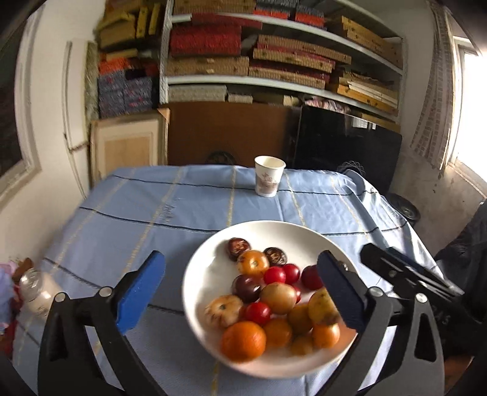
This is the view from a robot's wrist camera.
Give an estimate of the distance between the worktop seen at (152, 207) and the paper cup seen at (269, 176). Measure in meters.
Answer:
Around 0.277 meters, point to point.
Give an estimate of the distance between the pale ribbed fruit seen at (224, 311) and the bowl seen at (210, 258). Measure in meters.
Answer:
Around 0.098 meters, point to point.
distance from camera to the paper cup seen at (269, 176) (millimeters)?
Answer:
I'd estimate 429 millimeters.
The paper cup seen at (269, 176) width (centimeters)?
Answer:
Probably around 6.2 centimeters.
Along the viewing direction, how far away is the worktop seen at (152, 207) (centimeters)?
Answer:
The worktop seen at (152, 207) sits about 39.1 centimeters away.
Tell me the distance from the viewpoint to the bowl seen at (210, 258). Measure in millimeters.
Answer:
About 269 millimeters.
